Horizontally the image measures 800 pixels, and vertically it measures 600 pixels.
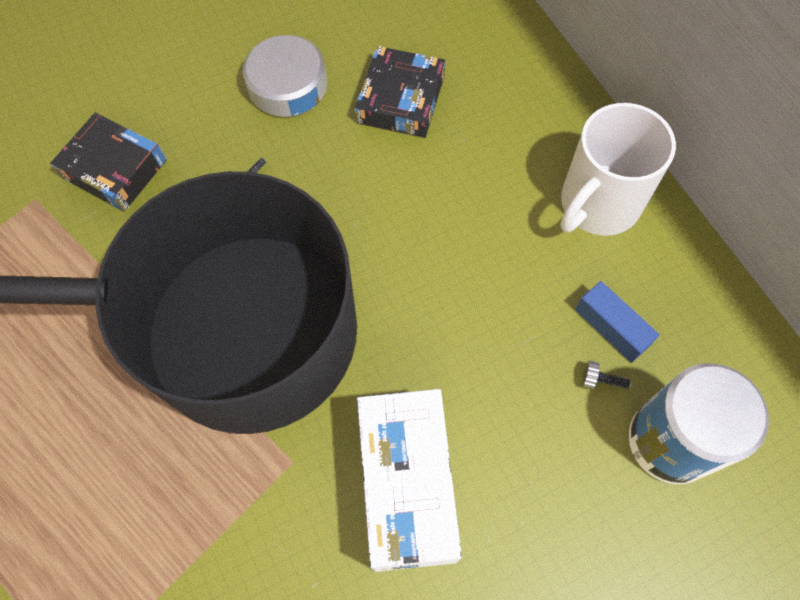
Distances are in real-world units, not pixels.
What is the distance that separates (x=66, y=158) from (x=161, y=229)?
17.0 cm

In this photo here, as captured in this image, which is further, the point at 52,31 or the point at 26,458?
the point at 52,31

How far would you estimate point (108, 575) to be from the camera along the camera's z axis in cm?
60.0

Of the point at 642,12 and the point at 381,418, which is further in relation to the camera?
the point at 642,12

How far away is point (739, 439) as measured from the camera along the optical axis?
52.4 centimetres

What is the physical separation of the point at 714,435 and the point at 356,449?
0.945 ft

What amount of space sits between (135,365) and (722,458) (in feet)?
1.495

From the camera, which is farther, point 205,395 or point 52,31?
point 52,31

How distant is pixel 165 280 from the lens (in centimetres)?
68.5

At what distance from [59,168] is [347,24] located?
0.344m

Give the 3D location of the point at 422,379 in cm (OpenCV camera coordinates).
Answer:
(2.0, 7.2, 66.0)

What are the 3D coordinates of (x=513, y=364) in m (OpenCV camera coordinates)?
(0.103, 0.058, 0.663)

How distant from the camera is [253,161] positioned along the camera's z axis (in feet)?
2.470

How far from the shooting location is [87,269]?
708 mm

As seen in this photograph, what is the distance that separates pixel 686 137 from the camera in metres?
0.689

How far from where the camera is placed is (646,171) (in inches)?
27.52

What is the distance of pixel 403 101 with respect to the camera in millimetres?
745

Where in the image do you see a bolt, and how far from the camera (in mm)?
[602, 377], 641 mm
